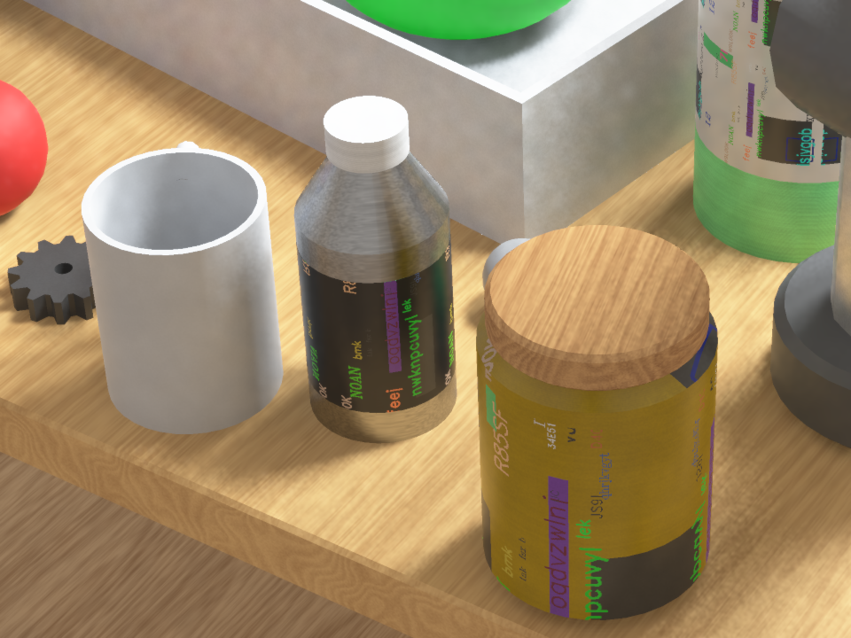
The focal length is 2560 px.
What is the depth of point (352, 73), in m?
1.077
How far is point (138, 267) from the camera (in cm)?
92.7
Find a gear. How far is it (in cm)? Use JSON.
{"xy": [53, 282], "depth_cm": 103.4}
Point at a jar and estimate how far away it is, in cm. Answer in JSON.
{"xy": [597, 421], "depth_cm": 82.3}
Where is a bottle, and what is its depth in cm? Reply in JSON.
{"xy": [376, 280], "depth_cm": 91.8}
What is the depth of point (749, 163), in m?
1.023
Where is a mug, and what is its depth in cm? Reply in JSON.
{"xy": [186, 302], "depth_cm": 93.5}
